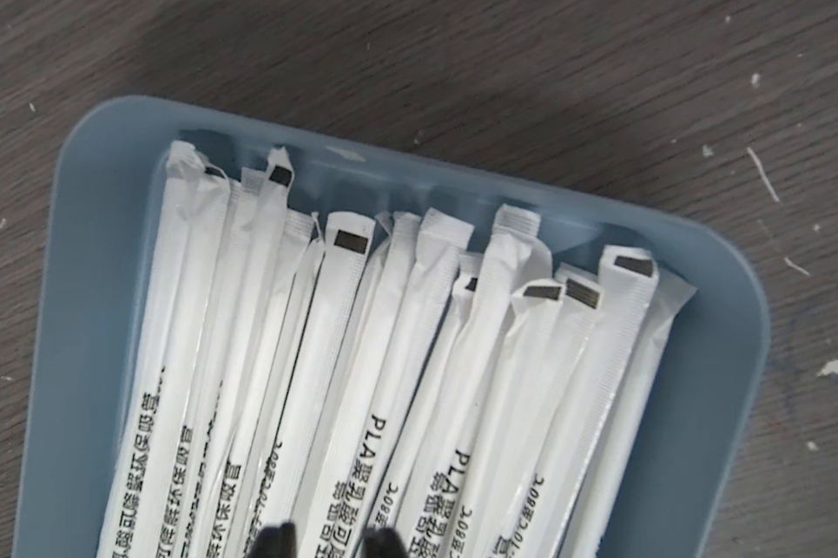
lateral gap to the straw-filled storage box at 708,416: 0.093 meters right
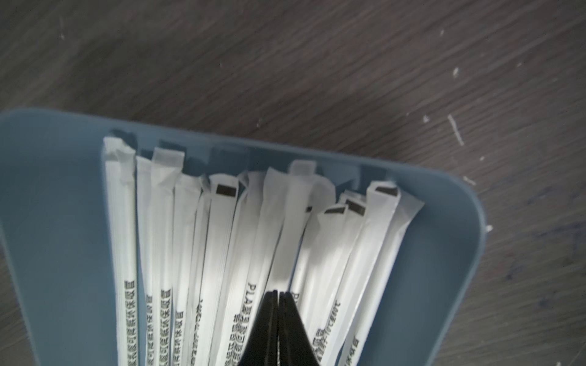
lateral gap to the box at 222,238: 0.033 meters left
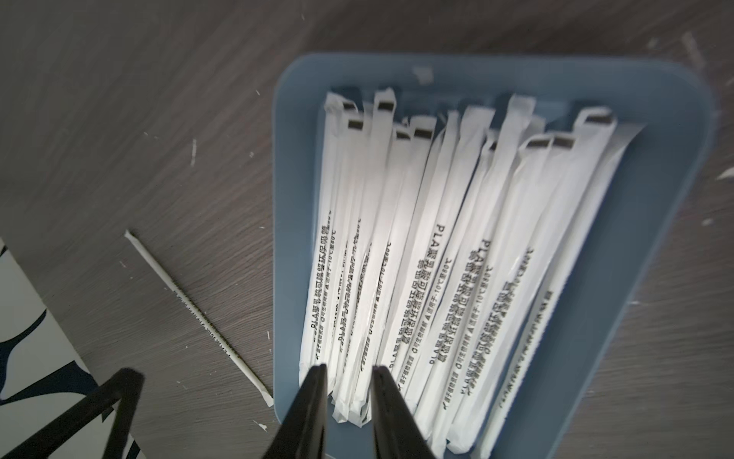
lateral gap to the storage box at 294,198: 0.042 meters left
